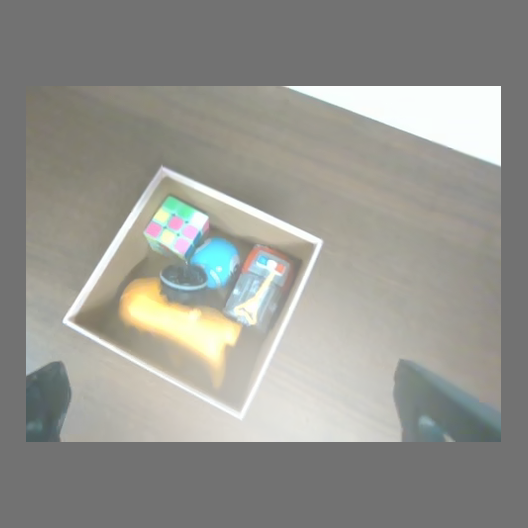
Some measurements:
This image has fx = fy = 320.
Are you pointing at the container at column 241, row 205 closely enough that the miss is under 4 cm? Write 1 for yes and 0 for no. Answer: 1
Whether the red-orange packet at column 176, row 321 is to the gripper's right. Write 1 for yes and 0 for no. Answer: 0
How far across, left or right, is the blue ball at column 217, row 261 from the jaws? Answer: left: 0.8 cm
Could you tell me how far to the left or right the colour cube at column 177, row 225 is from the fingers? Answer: left: 5.5 cm
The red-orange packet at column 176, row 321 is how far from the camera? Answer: approx. 33.9 cm
